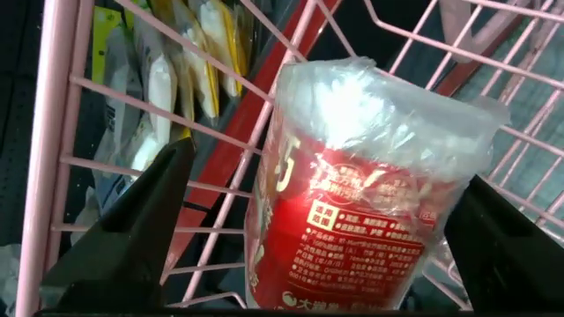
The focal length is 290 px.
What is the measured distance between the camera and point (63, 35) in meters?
0.096

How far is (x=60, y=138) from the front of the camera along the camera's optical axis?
0.109m

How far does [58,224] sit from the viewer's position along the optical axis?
0.394 ft

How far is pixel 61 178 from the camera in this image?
0.374 feet

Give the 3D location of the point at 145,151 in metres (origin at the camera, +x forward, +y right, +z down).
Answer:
(0.449, -0.204, -0.015)

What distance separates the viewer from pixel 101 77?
0.521 meters

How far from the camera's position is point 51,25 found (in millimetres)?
93

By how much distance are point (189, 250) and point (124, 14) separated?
1.456 ft

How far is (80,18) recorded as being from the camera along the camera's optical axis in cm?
9.9

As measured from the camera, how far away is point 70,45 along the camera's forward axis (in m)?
0.099

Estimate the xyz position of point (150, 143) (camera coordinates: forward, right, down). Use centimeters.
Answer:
(44.3, -19.5, -2.7)
